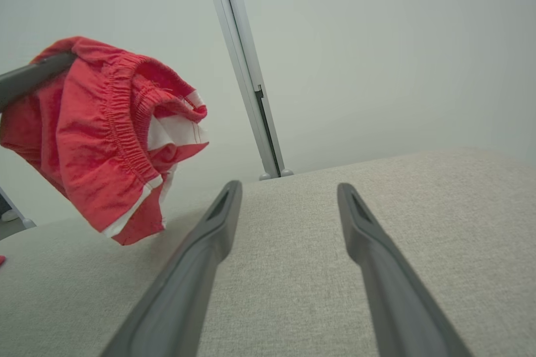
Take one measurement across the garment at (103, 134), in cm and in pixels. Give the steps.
Real size ≈ 13.4 cm
Edge pixels: (67, 198), (148, 57)
Size in the image = √((148 − 67)² + (198 − 57)²) = 163 px
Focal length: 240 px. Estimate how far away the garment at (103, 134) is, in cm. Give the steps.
Depth = focal length × real size / size in the image = 240 × 13.4 / 163 = 19.7 cm
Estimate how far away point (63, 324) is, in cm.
23.6
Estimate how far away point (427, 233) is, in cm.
25.0
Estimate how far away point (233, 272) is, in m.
0.253
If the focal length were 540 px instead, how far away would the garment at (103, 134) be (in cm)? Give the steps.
Depth = focal length × real size / size in the image = 540 × 13.4 / 163 = 44.4 cm
